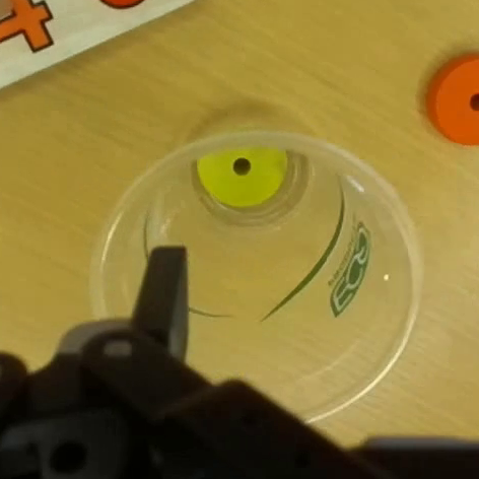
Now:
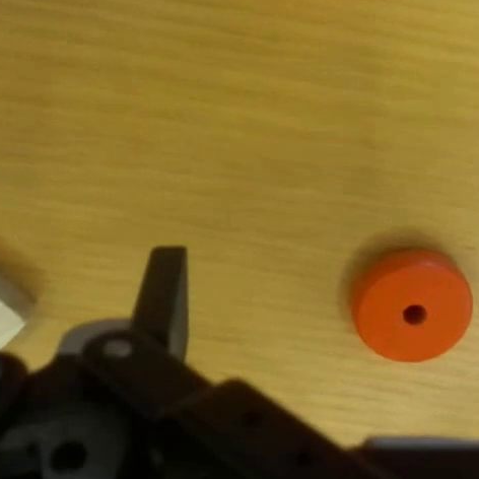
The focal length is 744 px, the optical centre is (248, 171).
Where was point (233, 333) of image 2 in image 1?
[332, 77]
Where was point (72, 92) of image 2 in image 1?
out of view
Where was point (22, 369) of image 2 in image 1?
on the gripper
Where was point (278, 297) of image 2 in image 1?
[378, 59]
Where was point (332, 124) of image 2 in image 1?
out of view
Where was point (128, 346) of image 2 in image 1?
on the gripper
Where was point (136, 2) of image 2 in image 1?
out of view
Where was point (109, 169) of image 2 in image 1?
out of view
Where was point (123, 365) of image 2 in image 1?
on the gripper
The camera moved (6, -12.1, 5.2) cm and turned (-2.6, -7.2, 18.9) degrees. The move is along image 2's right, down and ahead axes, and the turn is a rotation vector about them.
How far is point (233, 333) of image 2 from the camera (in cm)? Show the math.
Match in image 1: (332, 77)
Lens distortion: small
Corrected for the turn = (332, 77) rotated by (2.6, 7.2, -18.9) degrees = (386, 2)
Disparity in y = 2 − 333 = -331 px
Pixels from centre = 2 − 171 = -169 px
Depth = (focal length × move down − pixels from centre × move ahead) ÷ disparity = (744 × (-12.1) − (-169) × 5.2) ÷ (-331) = (-9002.4 − (-878.8)) ÷ (-331) = -8123.6 ÷ (-331) = 24.5 cm
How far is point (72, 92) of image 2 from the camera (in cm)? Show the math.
Match in image 1: out of view, so can't triangulate
Depth ≈ 21.4 cm
